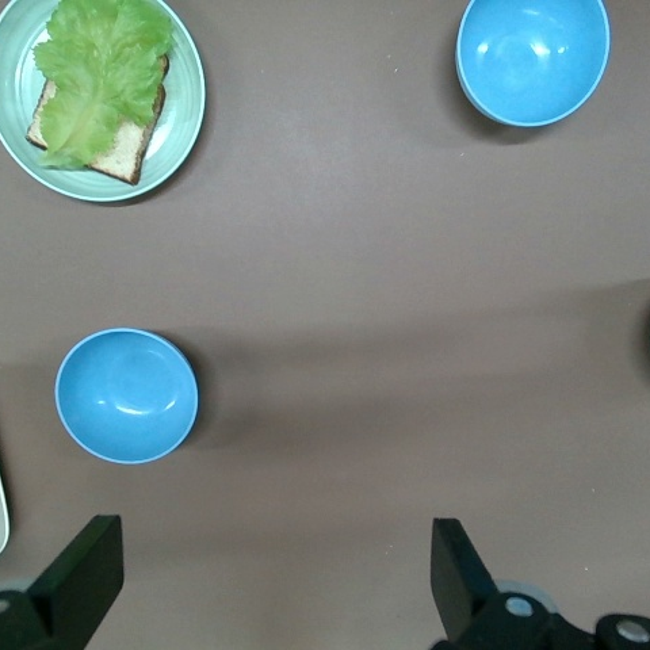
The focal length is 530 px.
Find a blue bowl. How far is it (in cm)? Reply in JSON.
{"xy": [532, 57], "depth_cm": 49.3}
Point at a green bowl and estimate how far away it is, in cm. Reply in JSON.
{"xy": [12, 77], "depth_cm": 48.4}
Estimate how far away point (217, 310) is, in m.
0.540
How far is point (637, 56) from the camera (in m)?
0.502
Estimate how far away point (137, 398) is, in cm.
54.2
